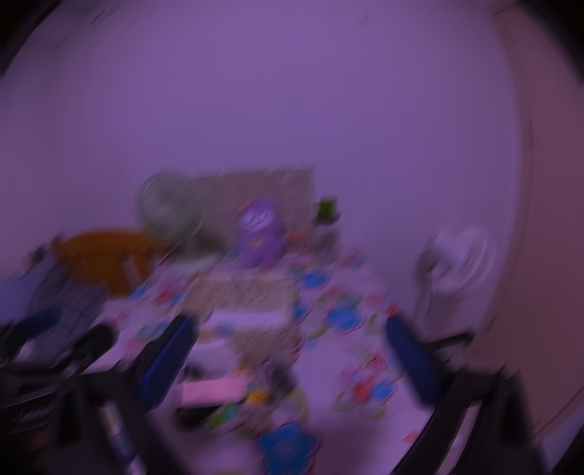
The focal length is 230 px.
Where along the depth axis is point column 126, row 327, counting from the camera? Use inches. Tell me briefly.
About 16.3 in from the camera.
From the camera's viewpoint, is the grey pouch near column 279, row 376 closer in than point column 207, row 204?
Yes.
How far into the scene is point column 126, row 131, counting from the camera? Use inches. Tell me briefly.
Approximately 25.2 in.
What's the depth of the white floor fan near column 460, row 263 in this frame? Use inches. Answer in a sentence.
I'd say 24.6 in.
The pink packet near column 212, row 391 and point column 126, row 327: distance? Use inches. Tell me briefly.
Around 13.3 in, point to point.
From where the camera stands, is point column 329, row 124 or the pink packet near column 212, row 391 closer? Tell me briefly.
The pink packet near column 212, row 391, I think.
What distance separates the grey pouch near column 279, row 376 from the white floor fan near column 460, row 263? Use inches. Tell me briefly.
About 28.1 in, straight-line.
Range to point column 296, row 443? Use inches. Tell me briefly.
Close to 8.3 in.
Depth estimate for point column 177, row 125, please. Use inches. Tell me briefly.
25.7 in.
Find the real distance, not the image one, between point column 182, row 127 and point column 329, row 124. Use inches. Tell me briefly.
Estimated: 20.6 in.
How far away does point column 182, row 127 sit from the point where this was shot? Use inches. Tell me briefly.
25.9 in.
